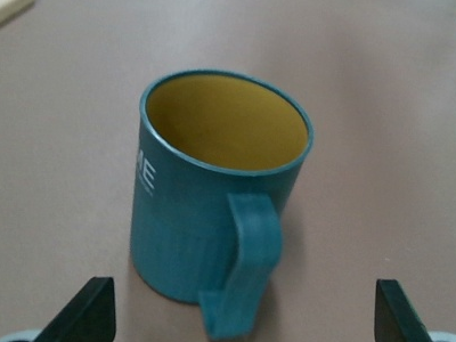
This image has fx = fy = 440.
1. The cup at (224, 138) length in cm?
Estimated 11.8 centimetres.
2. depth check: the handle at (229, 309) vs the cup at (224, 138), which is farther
The cup is further.
